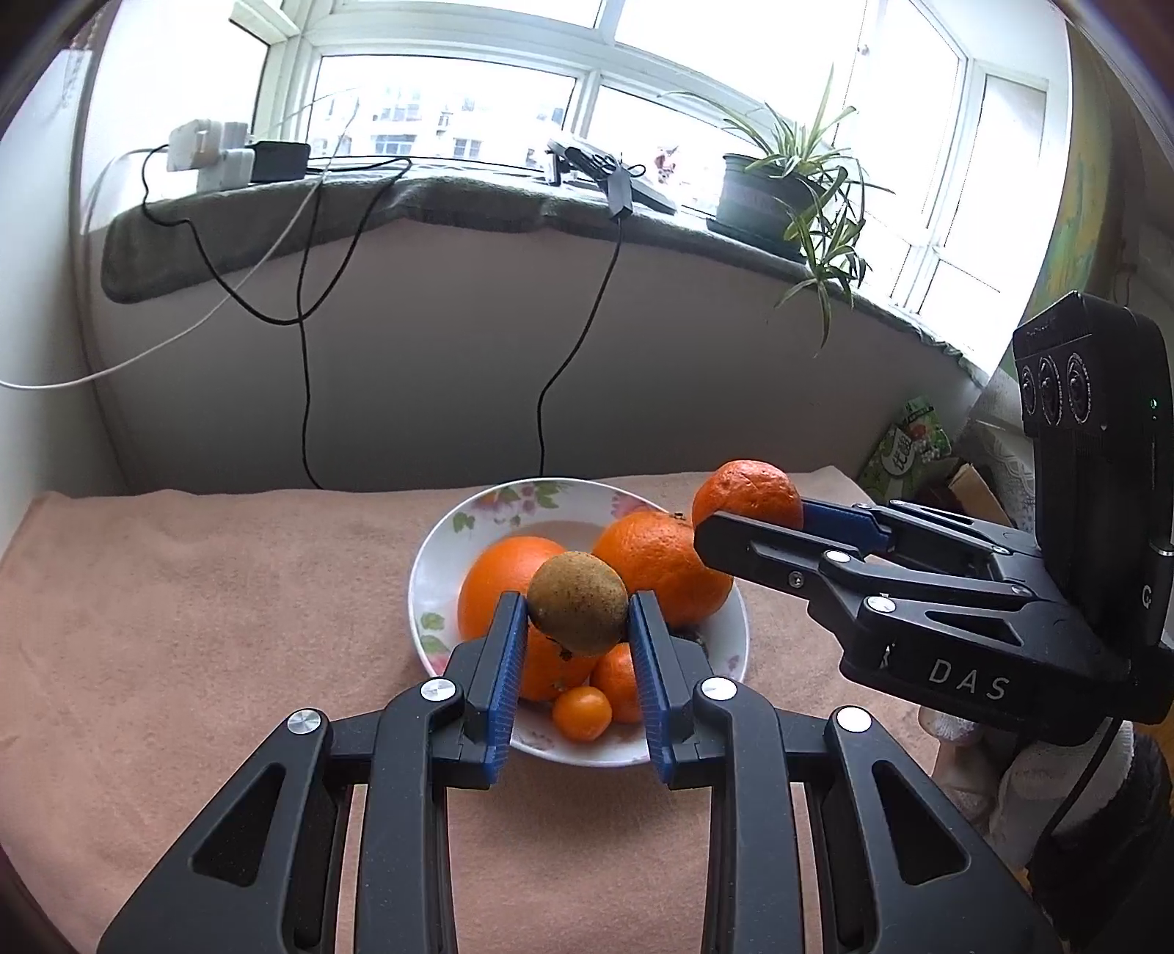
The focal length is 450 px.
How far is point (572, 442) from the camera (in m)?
0.48
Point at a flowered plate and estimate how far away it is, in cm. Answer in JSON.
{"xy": [569, 511], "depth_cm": 27.9}
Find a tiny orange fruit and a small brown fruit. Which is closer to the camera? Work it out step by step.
Tiny orange fruit: pixel (580, 713), depth ≈ 15.9 cm
Small brown fruit: pixel (577, 597), depth ≈ 11.1 cm
Compare the depths: 11.1 < 15.9
Closer to the camera: small brown fruit
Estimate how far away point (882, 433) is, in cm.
71.2
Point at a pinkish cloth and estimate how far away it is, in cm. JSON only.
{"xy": [287, 621], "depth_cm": 19.3}
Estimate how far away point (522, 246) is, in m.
0.34
